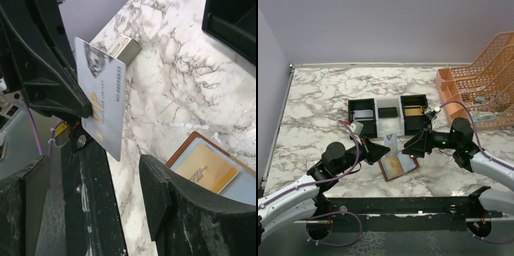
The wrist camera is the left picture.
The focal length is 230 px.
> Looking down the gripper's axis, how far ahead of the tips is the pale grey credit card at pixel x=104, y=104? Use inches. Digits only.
1.5
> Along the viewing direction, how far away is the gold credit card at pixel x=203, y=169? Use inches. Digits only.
10.5
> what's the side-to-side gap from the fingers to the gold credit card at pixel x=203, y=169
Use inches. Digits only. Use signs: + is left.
-4.8
